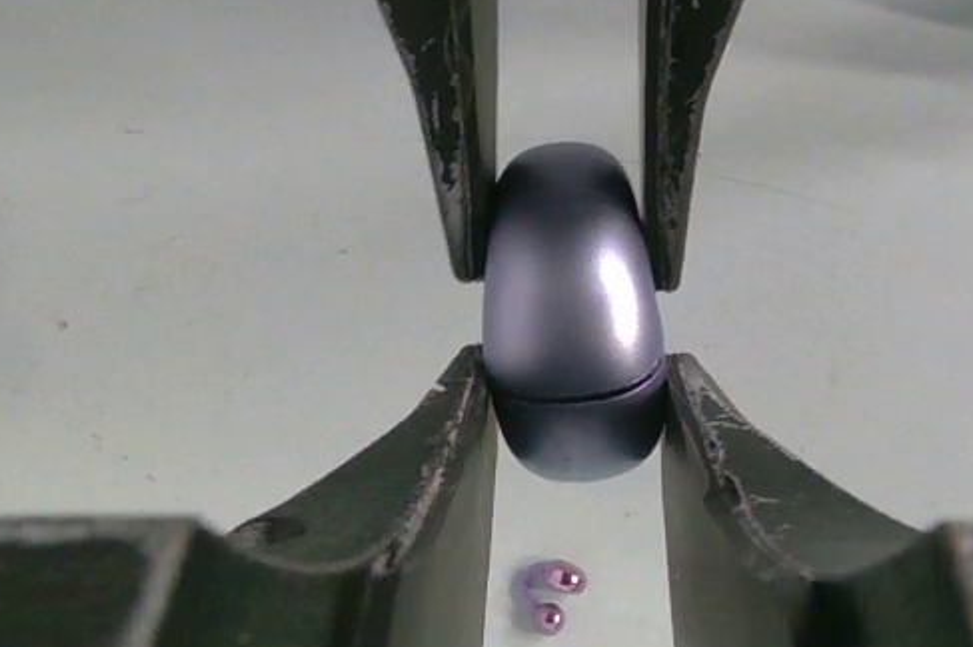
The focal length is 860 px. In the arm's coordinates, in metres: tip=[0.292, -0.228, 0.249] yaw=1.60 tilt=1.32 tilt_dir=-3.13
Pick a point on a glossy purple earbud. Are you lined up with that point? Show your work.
Glossy purple earbud: at (546, 576)
Spot straight below the gripper: (588, 372)
Gap right in the image ≈ -0.002 m
Gap up in the image ≈ -0.010 m
Image right, in the arm's axes = (cos(yaw), sin(yaw)) = (cos(1.60), sin(1.60)) = (-0.029, 1.000)
Image up, in the arm's axes = (-sin(yaw), cos(yaw)) = (-1.000, -0.029)
Move = gap right × image right + gap up × image up = -0.002 × (-0.029, 1.000) + (-0.010) × (-1.000, -0.029) = (0.010, -0.002) m
Target = tip + move = (0.292, -0.228) + (0.010, -0.002) = (0.302, -0.230) m
Distance to move = √(0.010² + (-0.002)²) = 0.010 m
Lined up (within 0.02 m)? 0.010 < 0.02, so yes
